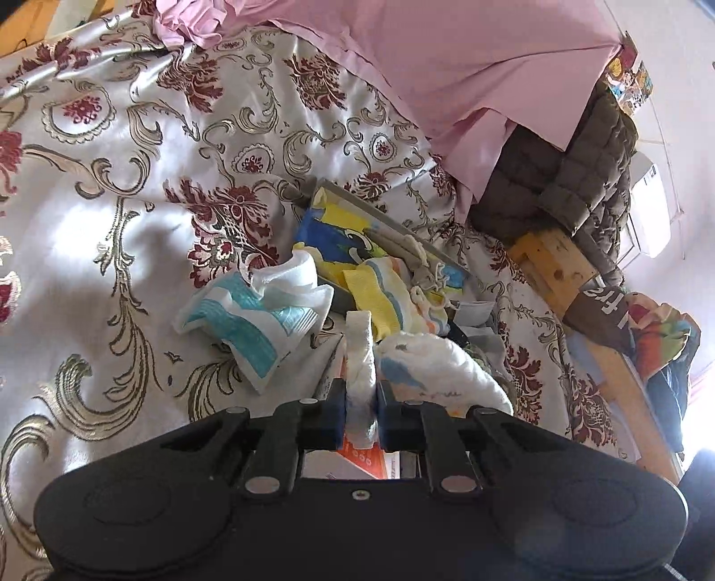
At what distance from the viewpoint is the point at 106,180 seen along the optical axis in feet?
0.595

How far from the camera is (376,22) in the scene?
27.68 inches

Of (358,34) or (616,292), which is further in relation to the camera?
(358,34)

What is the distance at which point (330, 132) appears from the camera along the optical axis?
1.819 ft

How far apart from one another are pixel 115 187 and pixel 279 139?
34.0 centimetres

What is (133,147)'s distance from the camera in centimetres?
21.8

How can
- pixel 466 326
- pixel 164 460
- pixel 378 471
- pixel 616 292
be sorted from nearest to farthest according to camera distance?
pixel 164 460 < pixel 378 471 < pixel 466 326 < pixel 616 292

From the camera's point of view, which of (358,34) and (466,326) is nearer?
(466,326)

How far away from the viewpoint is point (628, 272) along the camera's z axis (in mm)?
1936

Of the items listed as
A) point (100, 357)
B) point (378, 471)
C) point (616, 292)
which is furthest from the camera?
point (616, 292)

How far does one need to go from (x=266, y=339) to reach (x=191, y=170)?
0.776 feet

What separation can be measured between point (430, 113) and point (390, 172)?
489 mm

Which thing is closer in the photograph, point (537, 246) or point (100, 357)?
point (100, 357)

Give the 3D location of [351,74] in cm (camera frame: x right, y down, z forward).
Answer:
(-2.3, -52.1, 61.2)

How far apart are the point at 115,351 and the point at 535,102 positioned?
3.433ft

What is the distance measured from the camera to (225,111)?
0.411 metres

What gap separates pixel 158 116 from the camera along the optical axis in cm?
24.9

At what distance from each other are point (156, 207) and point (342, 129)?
0.465 meters

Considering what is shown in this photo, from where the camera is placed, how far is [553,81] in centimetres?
69.6

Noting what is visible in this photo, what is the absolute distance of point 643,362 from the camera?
0.516 metres

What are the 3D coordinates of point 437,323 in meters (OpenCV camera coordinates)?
(0.090, 0.018, 0.394)

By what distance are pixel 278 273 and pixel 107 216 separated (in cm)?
12.6

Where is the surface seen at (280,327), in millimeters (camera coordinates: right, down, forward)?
(-56, 13, 228)
